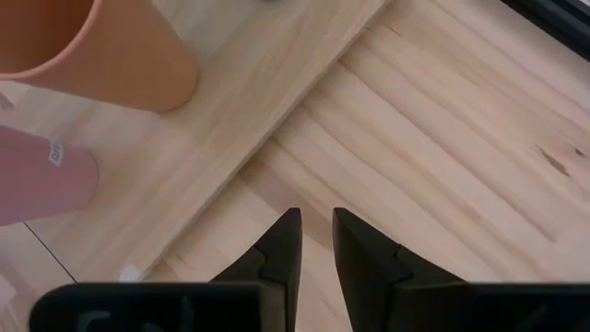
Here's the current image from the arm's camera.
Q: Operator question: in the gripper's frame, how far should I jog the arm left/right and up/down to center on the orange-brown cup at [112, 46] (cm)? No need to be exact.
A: left 10 centimetres; up 6 centimetres
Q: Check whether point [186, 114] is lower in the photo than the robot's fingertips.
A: no
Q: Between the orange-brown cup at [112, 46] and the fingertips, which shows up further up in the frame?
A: the orange-brown cup at [112, 46]
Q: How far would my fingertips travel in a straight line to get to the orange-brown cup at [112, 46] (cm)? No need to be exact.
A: 13 centimetres
